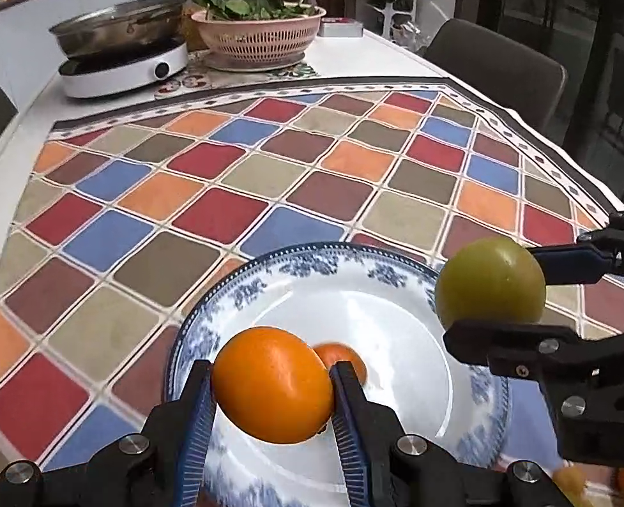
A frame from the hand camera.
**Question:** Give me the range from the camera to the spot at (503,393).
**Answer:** 8.6 in

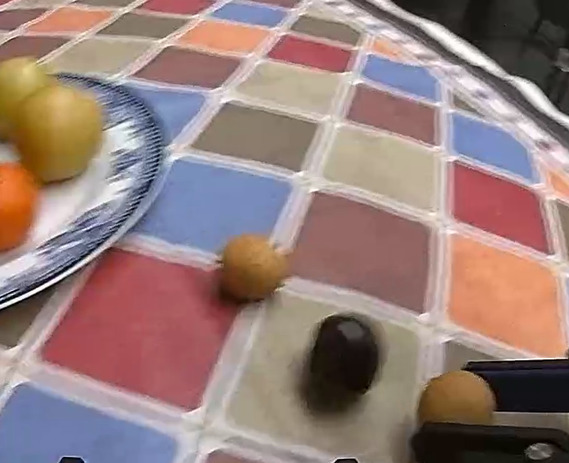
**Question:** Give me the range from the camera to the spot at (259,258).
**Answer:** 7.9 in

